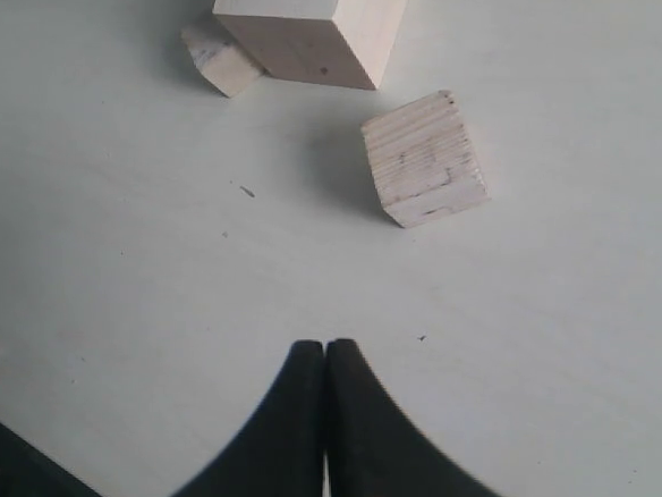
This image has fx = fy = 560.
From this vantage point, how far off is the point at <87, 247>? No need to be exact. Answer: ~42 centimeters
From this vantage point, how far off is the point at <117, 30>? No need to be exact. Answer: ~47 centimeters
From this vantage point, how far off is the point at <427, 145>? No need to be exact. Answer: ~28 centimeters
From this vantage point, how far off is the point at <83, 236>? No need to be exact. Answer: ~43 centimeters
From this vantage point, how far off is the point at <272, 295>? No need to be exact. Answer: ~35 centimeters
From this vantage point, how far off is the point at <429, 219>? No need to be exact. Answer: ~32 centimeters
